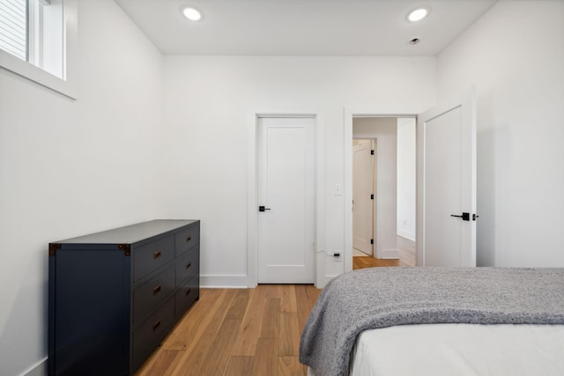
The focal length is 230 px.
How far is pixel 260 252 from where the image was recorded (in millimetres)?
2738

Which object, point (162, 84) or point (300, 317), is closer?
point (300, 317)

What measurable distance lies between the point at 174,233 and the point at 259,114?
158 centimetres

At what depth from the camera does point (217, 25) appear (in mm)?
2141

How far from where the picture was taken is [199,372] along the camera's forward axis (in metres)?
1.40

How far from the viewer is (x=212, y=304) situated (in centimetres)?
226

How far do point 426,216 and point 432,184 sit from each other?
345mm

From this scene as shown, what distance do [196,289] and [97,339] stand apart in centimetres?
102

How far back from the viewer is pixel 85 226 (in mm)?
1583

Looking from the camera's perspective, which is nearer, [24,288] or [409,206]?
[24,288]

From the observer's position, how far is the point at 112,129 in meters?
1.87

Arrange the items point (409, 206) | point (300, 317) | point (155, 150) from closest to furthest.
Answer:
point (300, 317), point (155, 150), point (409, 206)

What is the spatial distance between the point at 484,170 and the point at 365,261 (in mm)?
2077

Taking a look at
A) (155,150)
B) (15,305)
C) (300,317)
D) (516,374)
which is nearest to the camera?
(516,374)

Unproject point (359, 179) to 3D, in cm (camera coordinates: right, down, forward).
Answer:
(139, -16, 414)

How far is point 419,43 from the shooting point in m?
2.40

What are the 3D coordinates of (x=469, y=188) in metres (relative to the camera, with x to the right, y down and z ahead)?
(1.49, 0.00, 1.85)

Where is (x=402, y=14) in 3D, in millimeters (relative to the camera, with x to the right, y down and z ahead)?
(1033, -1491, 1994)

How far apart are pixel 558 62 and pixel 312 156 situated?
194cm

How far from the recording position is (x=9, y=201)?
1172mm

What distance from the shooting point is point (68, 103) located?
58.6 inches

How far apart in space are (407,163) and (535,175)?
13.3ft

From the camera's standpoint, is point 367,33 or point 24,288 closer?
point 24,288
